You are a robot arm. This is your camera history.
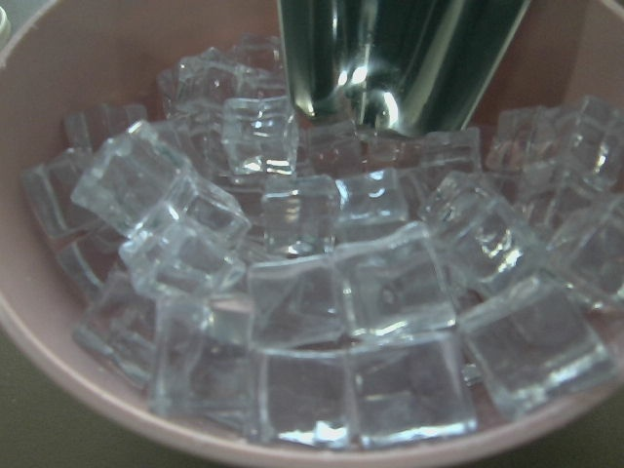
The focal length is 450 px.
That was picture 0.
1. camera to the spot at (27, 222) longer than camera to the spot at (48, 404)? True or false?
False
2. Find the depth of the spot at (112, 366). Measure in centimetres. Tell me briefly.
It's 10.6 cm away.
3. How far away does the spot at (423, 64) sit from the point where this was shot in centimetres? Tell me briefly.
The camera is 17.4 cm from the spot at (423, 64).
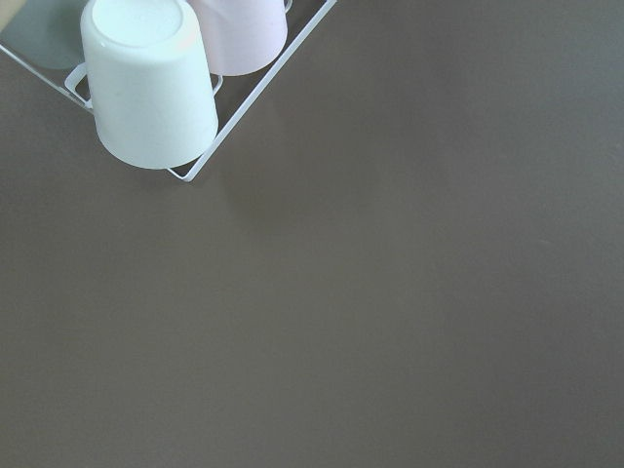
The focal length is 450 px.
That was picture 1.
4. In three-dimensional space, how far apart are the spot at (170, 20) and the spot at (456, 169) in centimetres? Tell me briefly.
approx 24.9 cm
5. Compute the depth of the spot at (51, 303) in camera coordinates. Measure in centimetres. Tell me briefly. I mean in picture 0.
Approximately 11.5 cm.
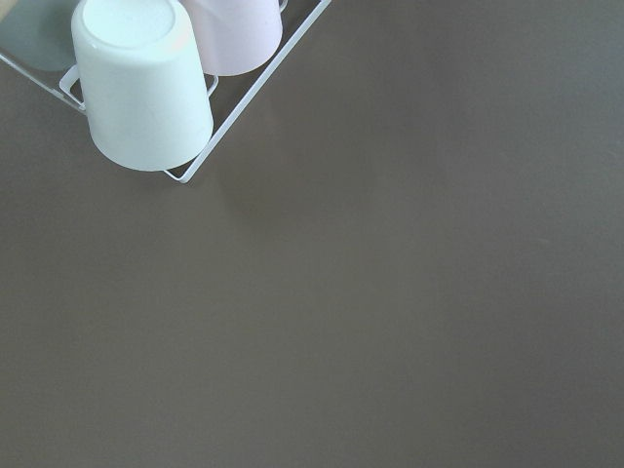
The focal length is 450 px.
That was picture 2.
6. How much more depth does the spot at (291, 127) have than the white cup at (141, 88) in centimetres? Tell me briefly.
Depth difference is 15.0 cm.
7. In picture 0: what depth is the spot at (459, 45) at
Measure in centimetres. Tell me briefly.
About 15.3 cm from the camera.
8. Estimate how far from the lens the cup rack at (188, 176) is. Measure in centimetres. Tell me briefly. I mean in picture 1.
Approximately 37.5 cm.
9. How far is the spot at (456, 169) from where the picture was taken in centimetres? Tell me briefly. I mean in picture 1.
Around 37.7 cm.
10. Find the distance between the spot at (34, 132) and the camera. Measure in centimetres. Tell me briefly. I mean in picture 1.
Close to 38.3 cm.
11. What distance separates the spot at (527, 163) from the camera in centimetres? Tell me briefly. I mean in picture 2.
The camera is 37.4 cm from the spot at (527, 163).
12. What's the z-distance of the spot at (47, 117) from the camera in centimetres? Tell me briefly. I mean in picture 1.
The spot at (47, 117) sits about 38.3 cm away.
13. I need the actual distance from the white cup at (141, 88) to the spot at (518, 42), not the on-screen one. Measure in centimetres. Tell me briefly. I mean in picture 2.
Looks like 31.4 cm.
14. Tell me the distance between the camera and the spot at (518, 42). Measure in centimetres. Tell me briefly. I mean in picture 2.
I'd estimate 38.1 cm.
